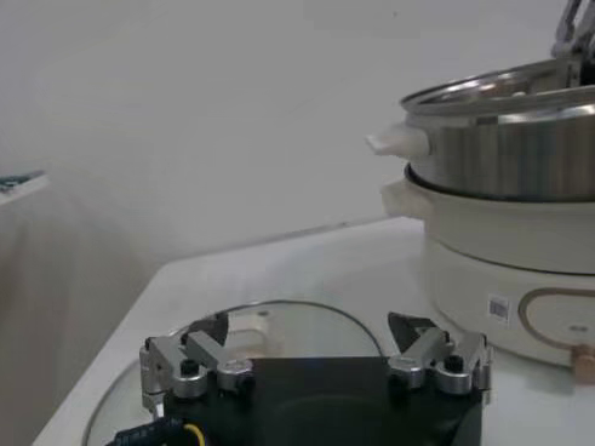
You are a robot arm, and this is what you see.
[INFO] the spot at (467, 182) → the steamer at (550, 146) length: 6.5 centimetres
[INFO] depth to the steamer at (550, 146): 25.7 centimetres
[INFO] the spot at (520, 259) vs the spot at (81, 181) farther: the spot at (81, 181)
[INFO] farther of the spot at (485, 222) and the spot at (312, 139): the spot at (312, 139)
